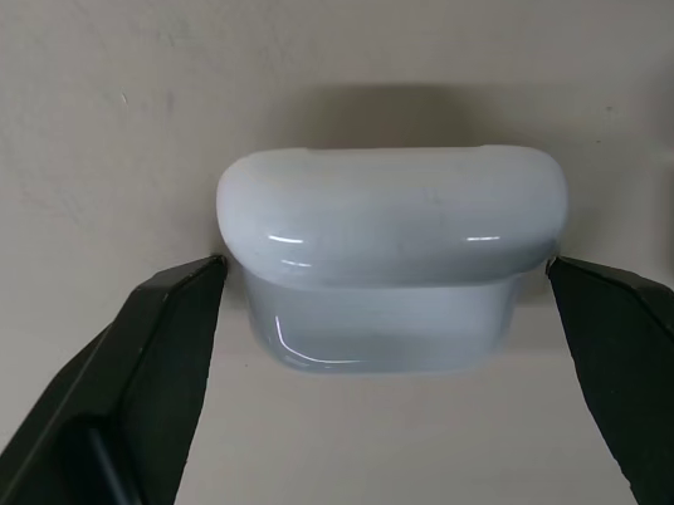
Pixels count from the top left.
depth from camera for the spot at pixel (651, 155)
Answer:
Approximately 9.4 centimetres
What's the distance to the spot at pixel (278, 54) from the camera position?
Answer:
Approximately 8.6 centimetres
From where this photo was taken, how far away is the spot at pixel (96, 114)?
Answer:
Approximately 9.1 centimetres
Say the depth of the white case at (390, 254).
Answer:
Approximately 7.4 centimetres
